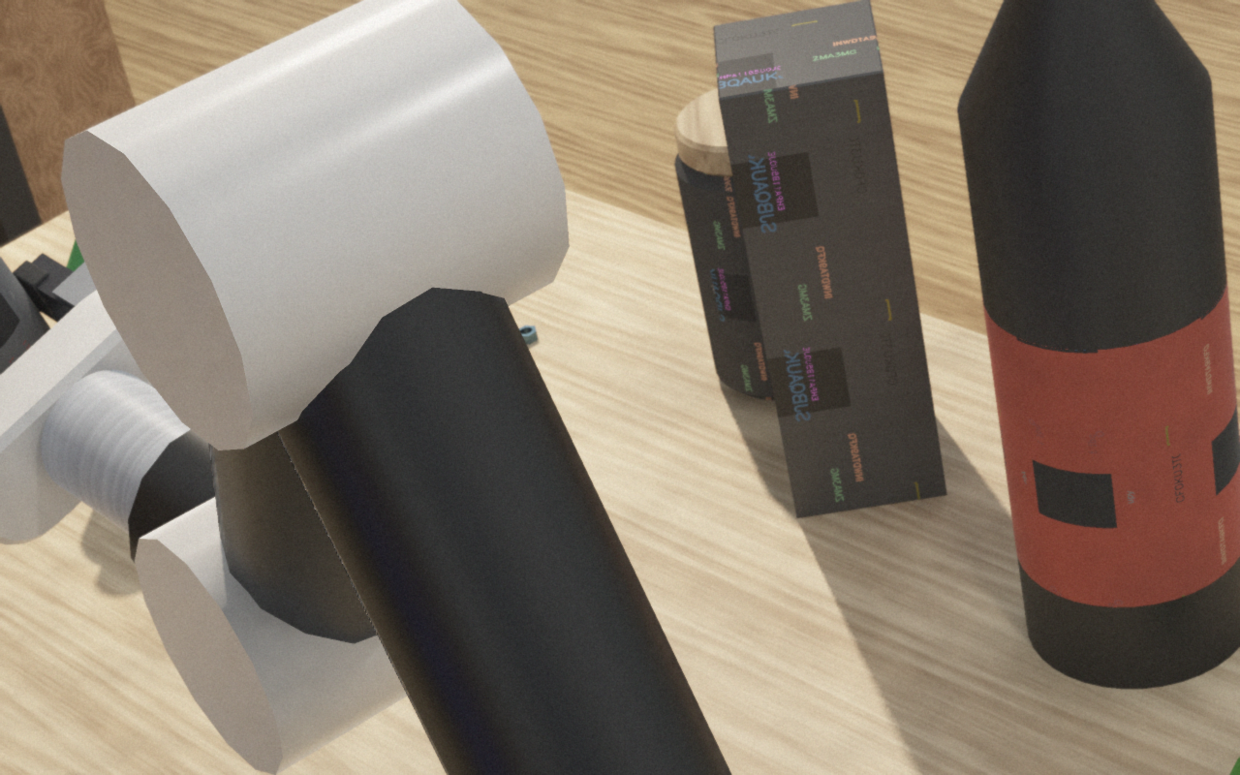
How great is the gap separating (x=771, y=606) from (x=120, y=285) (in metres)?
0.469

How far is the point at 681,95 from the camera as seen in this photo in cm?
311.6

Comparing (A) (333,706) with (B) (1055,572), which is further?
(B) (1055,572)

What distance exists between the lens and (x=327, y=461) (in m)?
0.697

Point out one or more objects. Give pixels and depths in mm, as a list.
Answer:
- nut (529,333): 1333 mm

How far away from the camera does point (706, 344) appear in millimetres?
1304

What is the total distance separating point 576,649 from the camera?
2.305ft

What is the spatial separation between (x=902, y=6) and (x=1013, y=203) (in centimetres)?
230.4

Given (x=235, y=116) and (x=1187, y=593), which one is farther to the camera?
(x=1187, y=593)

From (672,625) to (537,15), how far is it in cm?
231.6

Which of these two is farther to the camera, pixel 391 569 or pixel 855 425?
pixel 855 425

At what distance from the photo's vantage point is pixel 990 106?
933mm

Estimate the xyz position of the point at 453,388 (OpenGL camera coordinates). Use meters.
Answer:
(-0.042, 0.000, -0.691)

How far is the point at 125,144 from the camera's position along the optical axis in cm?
66.6

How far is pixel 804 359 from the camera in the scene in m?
1.128

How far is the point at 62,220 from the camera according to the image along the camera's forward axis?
5.061ft

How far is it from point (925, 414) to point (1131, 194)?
236 mm

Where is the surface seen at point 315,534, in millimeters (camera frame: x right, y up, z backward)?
(-90, -44, -810)
